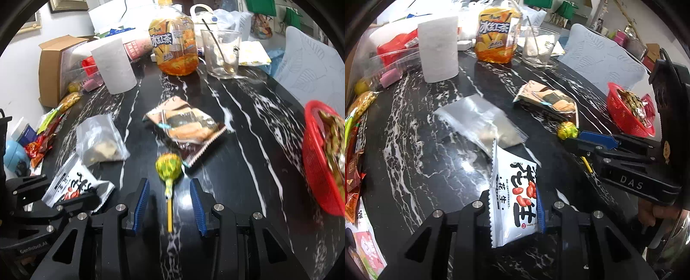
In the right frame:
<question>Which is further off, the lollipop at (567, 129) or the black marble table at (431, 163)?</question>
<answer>lollipop</answer>
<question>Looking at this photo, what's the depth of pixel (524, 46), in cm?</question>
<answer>26.8</answer>
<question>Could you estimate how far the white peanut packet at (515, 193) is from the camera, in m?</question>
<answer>0.089</answer>
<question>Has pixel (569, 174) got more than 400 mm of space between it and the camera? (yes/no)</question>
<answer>no</answer>
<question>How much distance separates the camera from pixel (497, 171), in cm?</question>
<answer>9.0</answer>
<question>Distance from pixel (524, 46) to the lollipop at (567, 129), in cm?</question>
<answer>26.0</answer>
